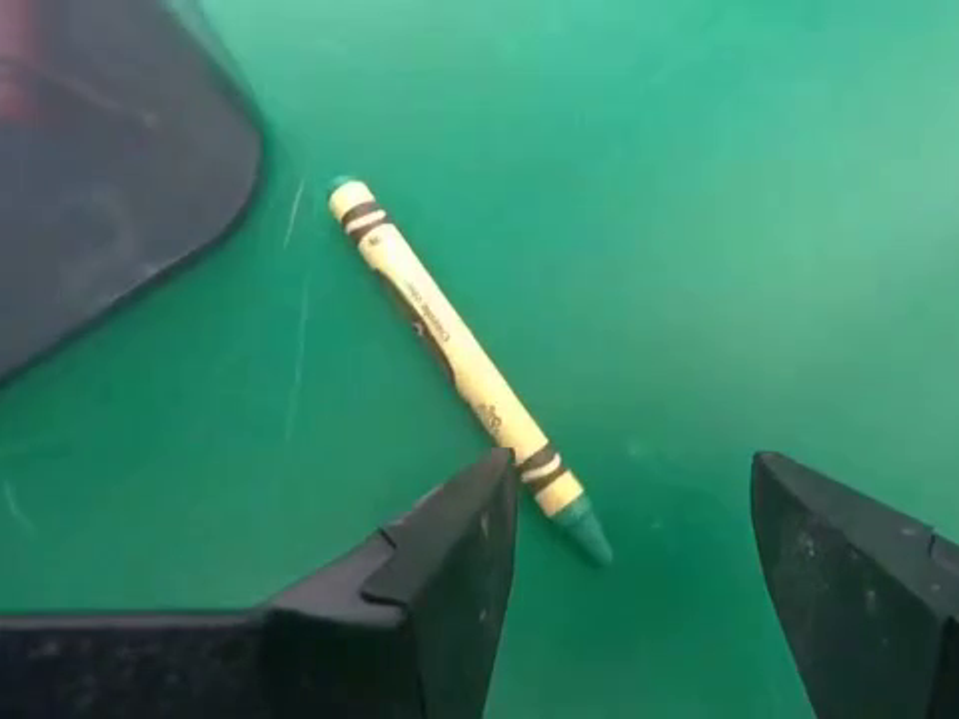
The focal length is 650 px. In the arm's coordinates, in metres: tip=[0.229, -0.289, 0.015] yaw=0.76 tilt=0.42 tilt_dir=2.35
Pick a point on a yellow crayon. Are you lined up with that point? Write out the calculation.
Yellow crayon: pixel (456, 368)
Spot straight below the gripper: (629, 468)
Gap right in the picture ≈ -0.034 m
Gap up in the picture ≈ 0.020 m
Picture right, in the arm's axes = (cos(yaw), sin(yaw)) = (cos(0.76), sin(0.76)) = (0.725, 0.689)
Picture up, in the arm's axes = (-sin(yaw), cos(yaw)) = (-0.689, 0.725)
Move = gap right · picture right + gap up · picture up = -0.034 · (0.725, 0.689) + 0.020 · (-0.689, 0.725) = (-0.038, -0.009) m
New position = tip + move = (0.229, -0.289) + (-0.038, -0.009) = (0.191, -0.298) m
Distance to move = √((-0.038)² + (-0.009)²) = 0.039 m
Lined up (within 0.02 m)? 0.039 ≥ 0.02, so no
